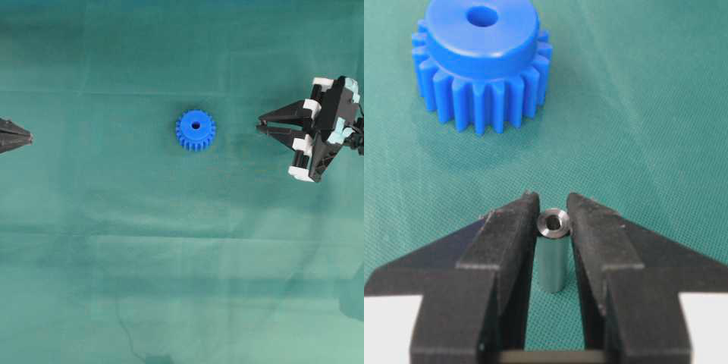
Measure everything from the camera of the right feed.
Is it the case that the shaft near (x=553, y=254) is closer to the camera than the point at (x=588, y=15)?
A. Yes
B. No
A. Yes

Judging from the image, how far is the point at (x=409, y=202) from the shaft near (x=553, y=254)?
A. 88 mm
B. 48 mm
A. 88 mm

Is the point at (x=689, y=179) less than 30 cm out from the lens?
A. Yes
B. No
A. Yes

